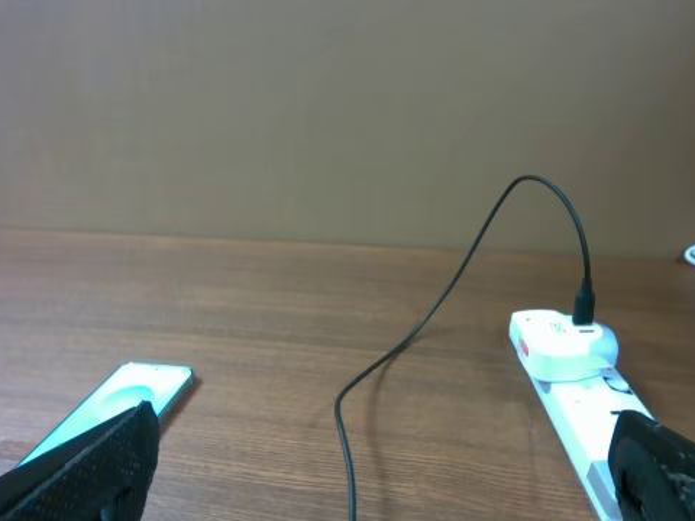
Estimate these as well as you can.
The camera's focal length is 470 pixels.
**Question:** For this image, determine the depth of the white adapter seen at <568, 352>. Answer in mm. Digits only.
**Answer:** 345

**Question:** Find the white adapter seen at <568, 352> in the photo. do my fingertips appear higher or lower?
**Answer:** lower

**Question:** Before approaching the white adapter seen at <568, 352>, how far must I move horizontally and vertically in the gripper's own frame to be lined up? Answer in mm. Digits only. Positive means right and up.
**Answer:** (134, -135)

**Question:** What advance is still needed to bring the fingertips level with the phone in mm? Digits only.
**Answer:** 227

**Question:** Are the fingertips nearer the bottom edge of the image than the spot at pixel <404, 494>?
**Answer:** no

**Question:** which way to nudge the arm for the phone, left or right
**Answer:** left

